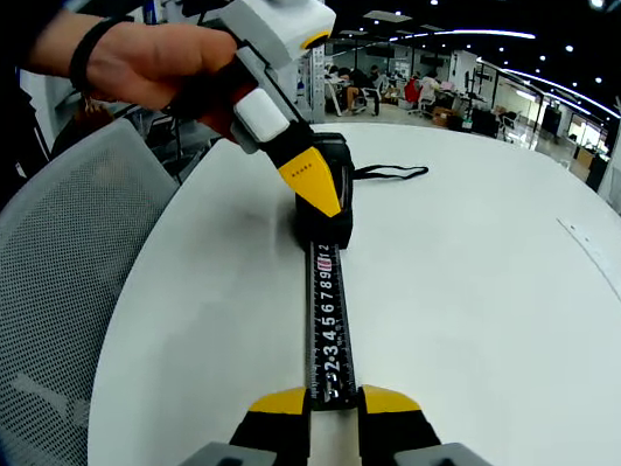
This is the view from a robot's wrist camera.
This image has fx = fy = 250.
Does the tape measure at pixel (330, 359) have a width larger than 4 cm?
Nope
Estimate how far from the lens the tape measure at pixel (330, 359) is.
Depth: 12.7 cm.
